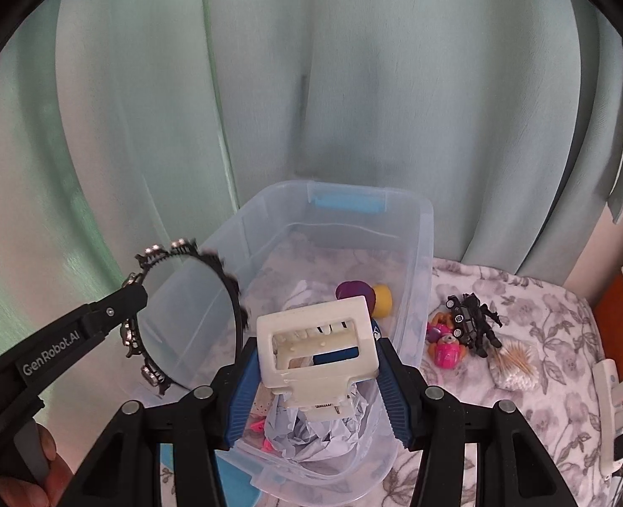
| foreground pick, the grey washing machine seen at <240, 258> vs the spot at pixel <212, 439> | Not in this picture |
| distance from camera to the spot at pixel <205, 77> (inches) | 10.5 |
| pixel of the teal curtain | <353, 105> |
